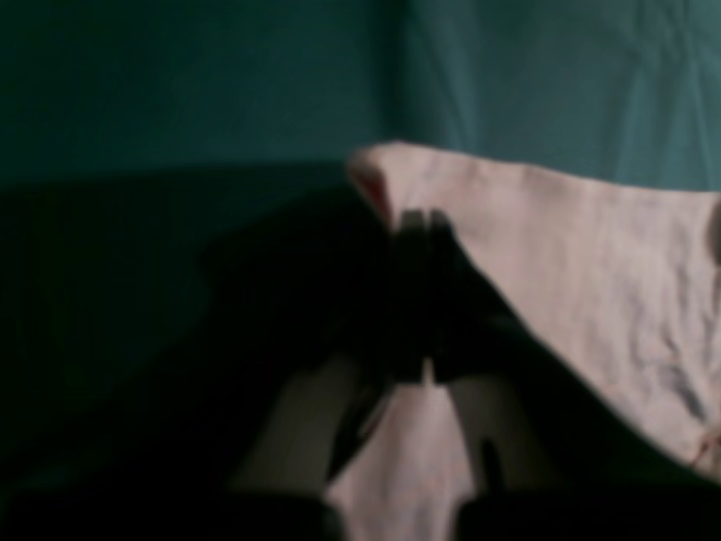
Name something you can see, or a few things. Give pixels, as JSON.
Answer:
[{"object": "T-shirt", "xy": [634, 285]}]

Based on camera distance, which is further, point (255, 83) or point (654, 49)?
point (654, 49)

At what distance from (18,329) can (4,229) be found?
0.022 meters

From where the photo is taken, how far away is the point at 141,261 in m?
0.107

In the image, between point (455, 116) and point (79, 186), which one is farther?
point (455, 116)

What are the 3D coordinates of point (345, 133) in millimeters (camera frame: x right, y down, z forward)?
(-4, -42, 126)

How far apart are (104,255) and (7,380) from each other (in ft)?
0.111

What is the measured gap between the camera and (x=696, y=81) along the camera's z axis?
0.770ft

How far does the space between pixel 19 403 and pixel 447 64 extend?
0.498 ft

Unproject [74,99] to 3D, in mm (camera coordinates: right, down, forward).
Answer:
(-61, -37, 95)

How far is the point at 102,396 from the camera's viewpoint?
0.108 meters

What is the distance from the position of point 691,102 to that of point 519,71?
16.8cm

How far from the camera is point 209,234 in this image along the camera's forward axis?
0.113 metres

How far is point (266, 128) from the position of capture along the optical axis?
115 millimetres

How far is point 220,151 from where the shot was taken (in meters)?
0.110

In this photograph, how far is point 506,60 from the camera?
15.2 centimetres

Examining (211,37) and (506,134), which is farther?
(506,134)

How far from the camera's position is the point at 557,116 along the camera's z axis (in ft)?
0.561
